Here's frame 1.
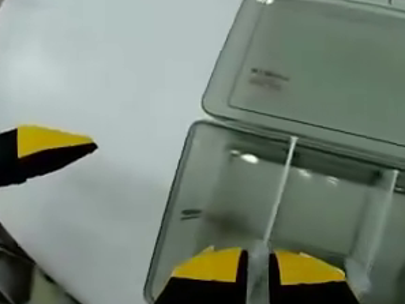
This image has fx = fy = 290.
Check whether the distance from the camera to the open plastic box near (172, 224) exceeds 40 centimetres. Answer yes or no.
No
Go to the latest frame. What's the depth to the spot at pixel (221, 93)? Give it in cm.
~16 centimetres
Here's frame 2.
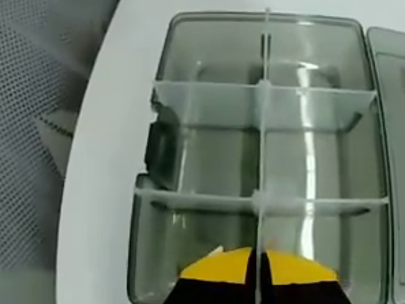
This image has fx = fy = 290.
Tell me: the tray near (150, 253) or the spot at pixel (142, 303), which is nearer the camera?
The spot at pixel (142, 303)
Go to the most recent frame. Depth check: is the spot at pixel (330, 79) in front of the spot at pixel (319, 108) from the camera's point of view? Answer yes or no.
No
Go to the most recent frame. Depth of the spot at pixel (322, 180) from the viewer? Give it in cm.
~16 centimetres
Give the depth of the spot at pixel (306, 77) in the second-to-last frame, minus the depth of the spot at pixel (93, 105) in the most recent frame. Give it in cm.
-5 centimetres
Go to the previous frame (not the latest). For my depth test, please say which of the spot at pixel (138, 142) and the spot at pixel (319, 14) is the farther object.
The spot at pixel (138, 142)
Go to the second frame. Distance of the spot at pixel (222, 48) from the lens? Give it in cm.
~18 centimetres
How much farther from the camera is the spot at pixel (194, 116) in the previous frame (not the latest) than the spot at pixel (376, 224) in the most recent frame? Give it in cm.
10 centimetres
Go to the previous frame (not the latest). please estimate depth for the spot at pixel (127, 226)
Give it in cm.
~22 centimetres
